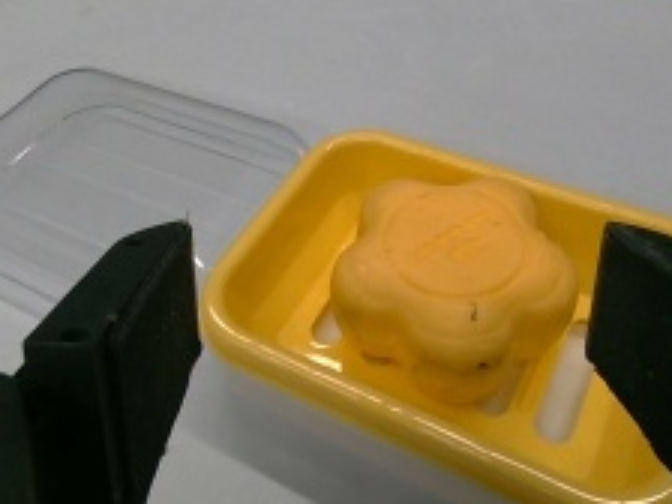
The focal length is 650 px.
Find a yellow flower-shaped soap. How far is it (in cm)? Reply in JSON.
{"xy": [451, 280], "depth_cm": 16.2}
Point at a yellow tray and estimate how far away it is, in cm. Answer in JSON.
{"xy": [592, 460], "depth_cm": 17.1}
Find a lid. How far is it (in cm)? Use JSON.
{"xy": [112, 157], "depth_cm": 27.2}
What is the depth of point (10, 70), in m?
0.32
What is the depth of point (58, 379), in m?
0.07
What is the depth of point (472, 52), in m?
0.30
